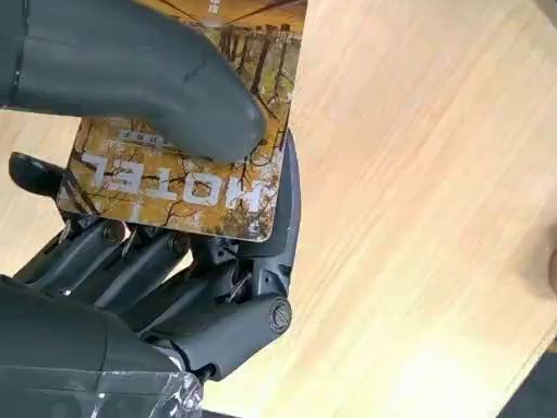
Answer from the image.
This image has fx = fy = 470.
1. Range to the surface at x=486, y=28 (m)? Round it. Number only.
0.32
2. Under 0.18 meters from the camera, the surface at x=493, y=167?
no
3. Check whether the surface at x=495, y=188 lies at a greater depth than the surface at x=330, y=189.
yes
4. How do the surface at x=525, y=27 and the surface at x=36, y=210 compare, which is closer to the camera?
surface at x=36, y=210
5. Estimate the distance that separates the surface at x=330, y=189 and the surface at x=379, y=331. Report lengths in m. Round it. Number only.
0.14
